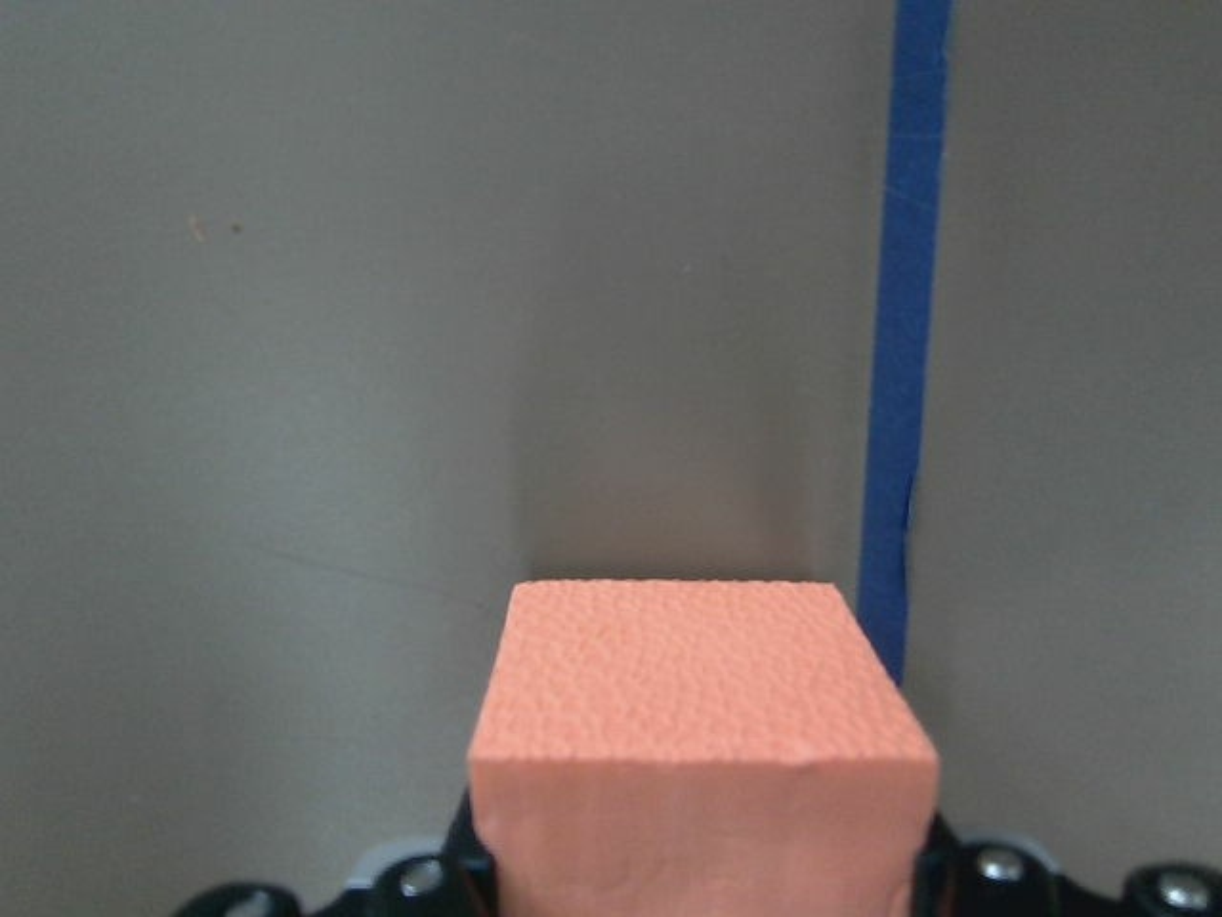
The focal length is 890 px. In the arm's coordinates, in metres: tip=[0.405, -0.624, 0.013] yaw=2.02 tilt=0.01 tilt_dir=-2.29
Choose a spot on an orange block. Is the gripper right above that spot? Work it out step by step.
Orange block: at (697, 749)
Going straight down, the gripper lands at: (677, 750)
Offset right in the image ≈ -0.001 m
Offset up in the image ≈ 0.026 m
Image right, in the arm's axes = (cos(yaw), sin(yaw)) = (cos(2.02), sin(2.02)) = (-0.434, 0.901)
Image up, in the arm's axes = (-sin(yaw), cos(yaw)) = (-0.901, -0.434)
Move = offset right · image right + offset up · image up = -0.001 · (-0.434, 0.901) + 0.026 · (-0.901, -0.434) = (-0.023, -0.012) m
Goal = tip + move = (0.405, -0.624) + (-0.023, -0.012) = (0.382, -0.636) m
Distance to move = √((-0.023)² + (-0.012)²) = 0.026 m
Lined up (within 0.02 m)? 0.026 ≥ 0.02, so no
